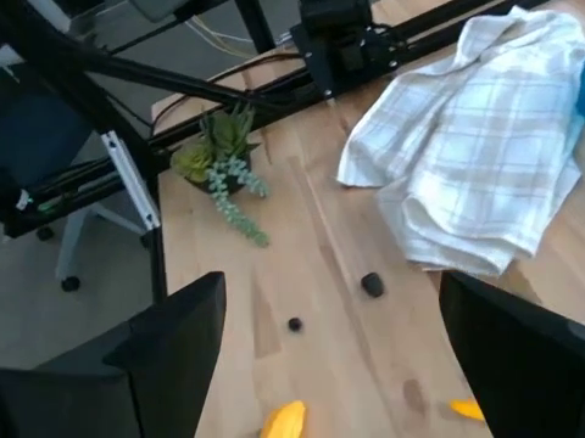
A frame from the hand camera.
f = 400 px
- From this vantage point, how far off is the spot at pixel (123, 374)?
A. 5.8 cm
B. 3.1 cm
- A.
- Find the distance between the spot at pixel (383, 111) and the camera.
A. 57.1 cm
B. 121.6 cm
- A.
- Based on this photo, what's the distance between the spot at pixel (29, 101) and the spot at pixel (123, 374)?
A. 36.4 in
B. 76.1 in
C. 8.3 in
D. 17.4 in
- B.
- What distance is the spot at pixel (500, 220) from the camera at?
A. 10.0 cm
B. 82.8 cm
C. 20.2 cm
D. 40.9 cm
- D.
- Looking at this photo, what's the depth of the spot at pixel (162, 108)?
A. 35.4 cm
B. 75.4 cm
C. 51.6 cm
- B.
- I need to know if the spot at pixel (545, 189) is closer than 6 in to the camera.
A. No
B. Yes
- A.
